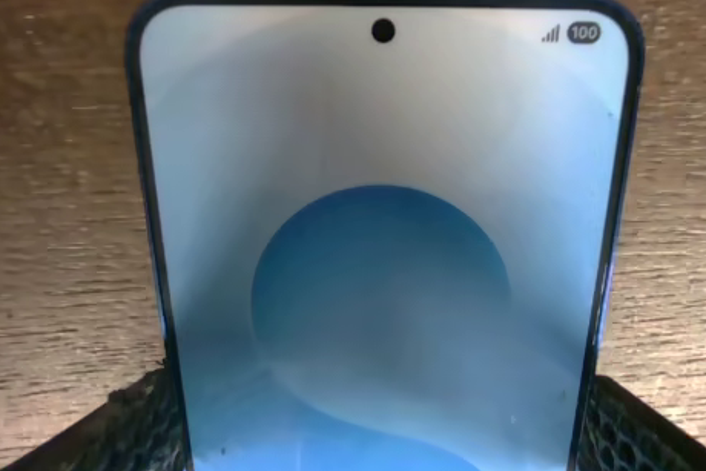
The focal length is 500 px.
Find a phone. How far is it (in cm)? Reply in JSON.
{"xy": [385, 132], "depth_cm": 7.4}
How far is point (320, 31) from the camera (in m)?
0.07
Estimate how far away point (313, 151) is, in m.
0.07
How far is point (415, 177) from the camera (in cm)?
7.6
